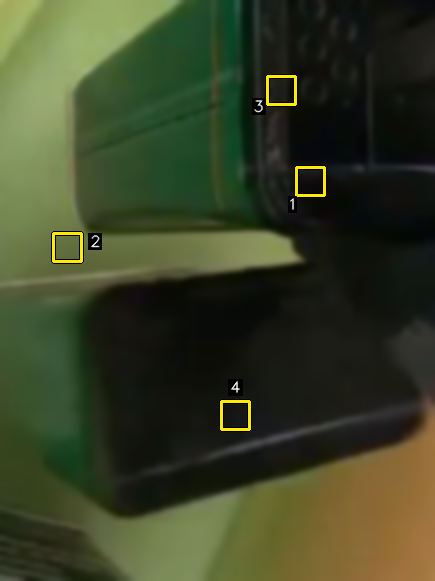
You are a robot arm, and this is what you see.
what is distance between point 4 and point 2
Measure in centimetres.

approximately 8.8cm

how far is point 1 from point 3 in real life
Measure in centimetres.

approximately 1.0cm

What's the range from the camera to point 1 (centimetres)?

approximately 7.7cm

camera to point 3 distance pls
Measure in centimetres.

approximately 7.6cm

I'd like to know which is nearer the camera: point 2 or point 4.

point 4

